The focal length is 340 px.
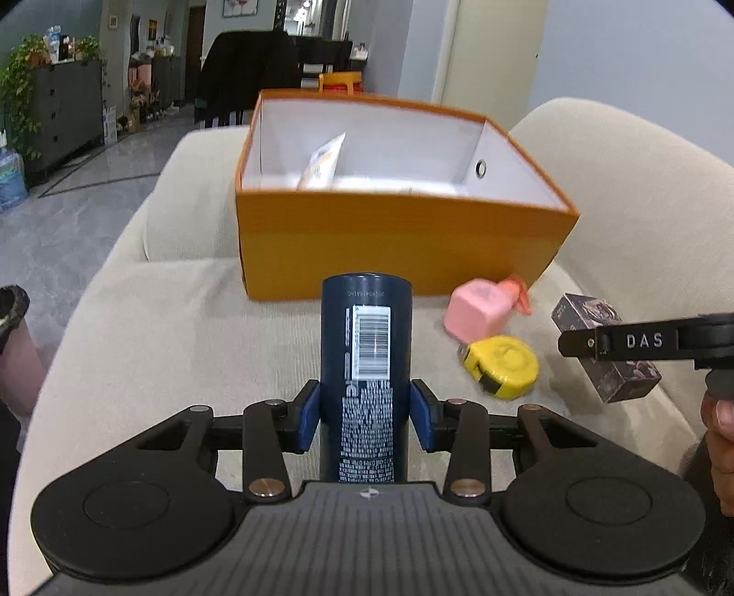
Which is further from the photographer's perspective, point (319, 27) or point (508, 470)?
point (319, 27)

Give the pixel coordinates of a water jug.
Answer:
(11, 176)

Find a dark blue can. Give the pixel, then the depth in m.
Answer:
(365, 366), 0.127 m

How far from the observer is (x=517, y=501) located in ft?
0.179

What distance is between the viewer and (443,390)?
9.27 inches

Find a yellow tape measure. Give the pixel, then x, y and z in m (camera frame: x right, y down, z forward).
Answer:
(502, 364), at (0.092, 0.039, 0.232)

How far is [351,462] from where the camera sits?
12.1 centimetres

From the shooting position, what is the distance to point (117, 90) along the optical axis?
2.562 metres

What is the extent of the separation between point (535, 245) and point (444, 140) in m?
0.208

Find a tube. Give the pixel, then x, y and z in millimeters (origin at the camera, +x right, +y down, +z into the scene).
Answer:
(320, 163), at (-54, -153, 339)

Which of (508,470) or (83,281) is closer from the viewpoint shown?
(508,470)

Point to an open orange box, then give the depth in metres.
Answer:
(394,239), 0.248 metres

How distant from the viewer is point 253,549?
4.5 centimetres

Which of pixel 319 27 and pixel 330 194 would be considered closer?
pixel 330 194

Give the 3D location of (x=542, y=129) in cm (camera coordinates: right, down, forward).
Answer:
(31.5, -33.2, 51.8)

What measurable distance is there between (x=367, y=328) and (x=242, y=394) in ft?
0.419

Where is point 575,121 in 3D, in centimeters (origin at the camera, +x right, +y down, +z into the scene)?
(35.1, -32.4, 45.4)

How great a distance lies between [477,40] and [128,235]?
196.1 centimetres

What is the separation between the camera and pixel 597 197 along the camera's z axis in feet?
1.325

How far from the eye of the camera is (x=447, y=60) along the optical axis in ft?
4.842

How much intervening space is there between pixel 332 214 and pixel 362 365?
0.419 ft

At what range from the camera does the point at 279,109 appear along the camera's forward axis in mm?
333

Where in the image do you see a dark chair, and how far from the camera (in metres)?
[247, 68], 1.553 metres
